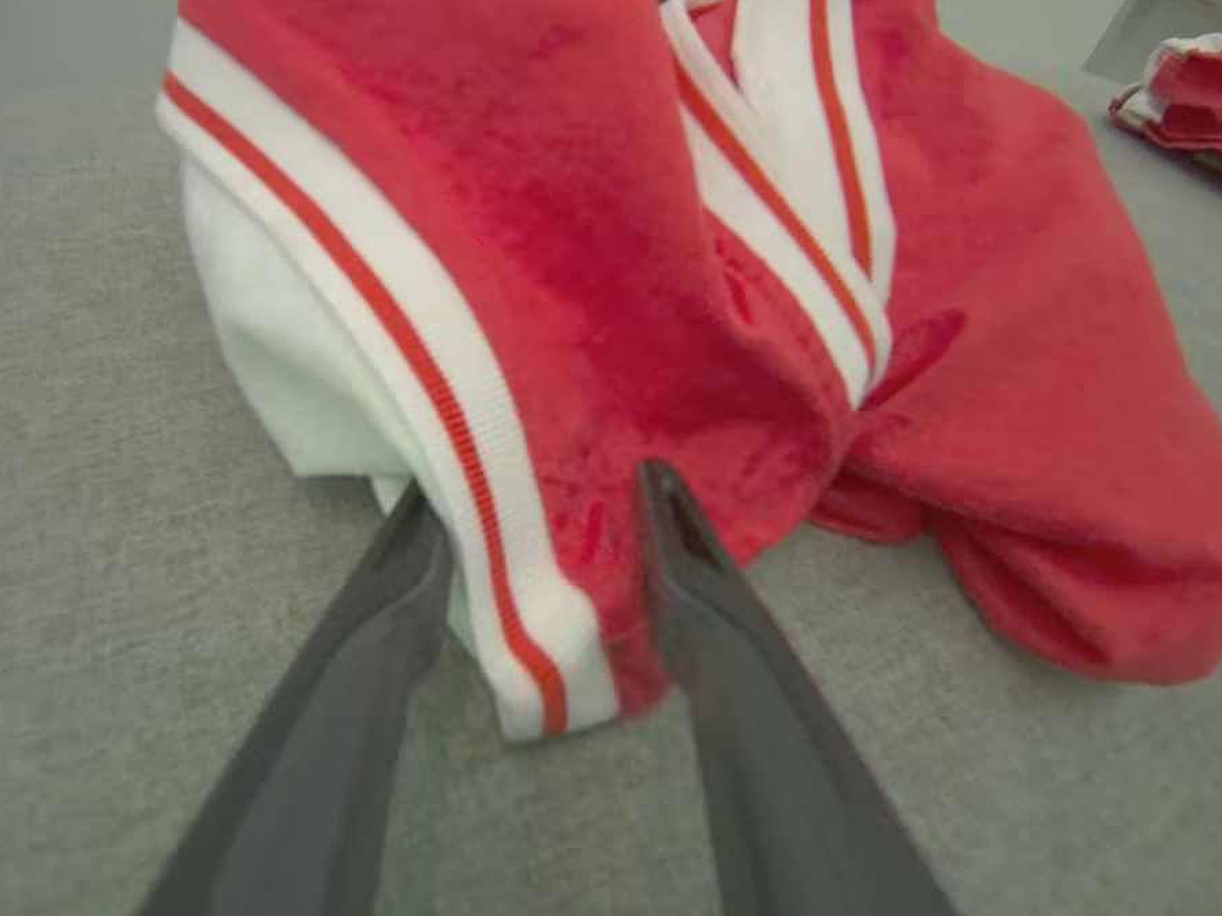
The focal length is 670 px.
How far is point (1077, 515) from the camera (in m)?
0.11
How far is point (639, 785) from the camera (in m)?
0.10
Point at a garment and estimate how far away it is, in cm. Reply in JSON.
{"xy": [602, 231], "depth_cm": 9.9}
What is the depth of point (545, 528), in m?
0.10
